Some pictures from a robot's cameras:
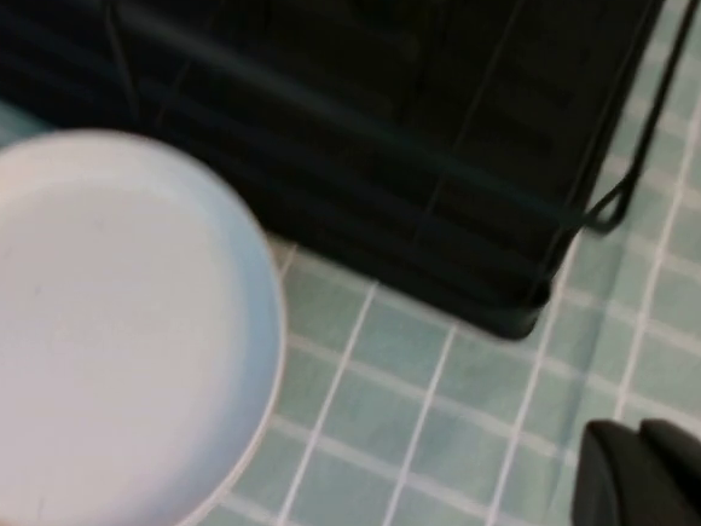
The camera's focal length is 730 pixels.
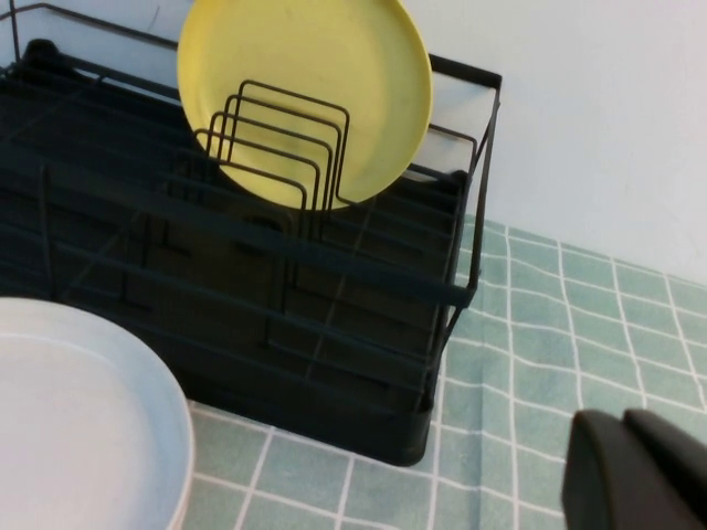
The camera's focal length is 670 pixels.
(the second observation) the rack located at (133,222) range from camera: 484 mm
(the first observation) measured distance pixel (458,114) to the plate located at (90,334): 239 mm
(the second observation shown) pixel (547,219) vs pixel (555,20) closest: pixel (555,20)
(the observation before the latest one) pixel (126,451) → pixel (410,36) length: 282 mm
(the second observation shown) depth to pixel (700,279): 620 mm
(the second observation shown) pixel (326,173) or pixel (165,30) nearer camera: pixel (326,173)
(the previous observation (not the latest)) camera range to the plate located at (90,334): 365 mm
